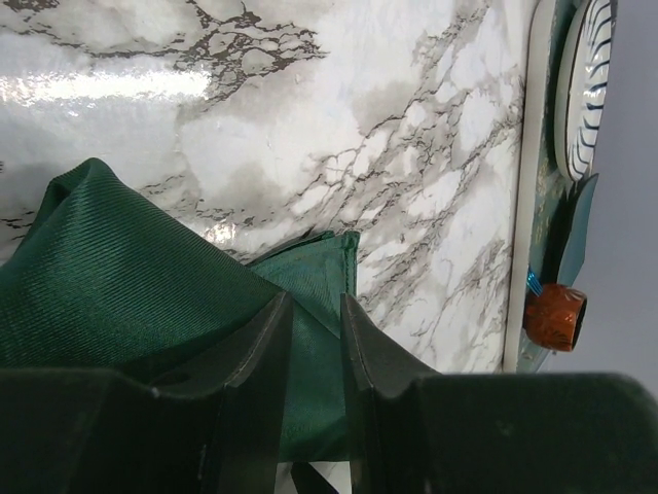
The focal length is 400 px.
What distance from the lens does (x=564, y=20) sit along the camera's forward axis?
399 millimetres

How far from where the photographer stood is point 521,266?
0.432 meters

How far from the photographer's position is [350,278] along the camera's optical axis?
20.2 centimetres

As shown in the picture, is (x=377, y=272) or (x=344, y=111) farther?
(x=377, y=272)

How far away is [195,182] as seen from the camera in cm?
13.6

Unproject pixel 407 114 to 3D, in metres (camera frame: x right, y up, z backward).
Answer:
(0.043, 0.077, -0.226)

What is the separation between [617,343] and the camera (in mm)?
677

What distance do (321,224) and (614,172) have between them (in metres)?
0.609

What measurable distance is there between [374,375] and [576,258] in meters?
0.643

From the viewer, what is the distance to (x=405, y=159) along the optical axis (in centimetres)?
23.3

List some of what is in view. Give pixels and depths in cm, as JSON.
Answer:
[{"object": "napkin", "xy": [123, 277], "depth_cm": 11.1}]

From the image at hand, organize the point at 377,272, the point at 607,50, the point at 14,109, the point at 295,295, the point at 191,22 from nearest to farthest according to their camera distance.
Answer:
the point at 14,109
the point at 191,22
the point at 295,295
the point at 377,272
the point at 607,50

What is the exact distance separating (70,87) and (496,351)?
469mm

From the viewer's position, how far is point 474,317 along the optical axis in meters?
0.382

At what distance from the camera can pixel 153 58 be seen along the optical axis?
0.117 meters

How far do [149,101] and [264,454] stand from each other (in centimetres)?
10.4

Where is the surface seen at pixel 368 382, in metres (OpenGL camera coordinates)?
(0.007, -0.023, -0.072)

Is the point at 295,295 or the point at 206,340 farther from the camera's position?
the point at 295,295
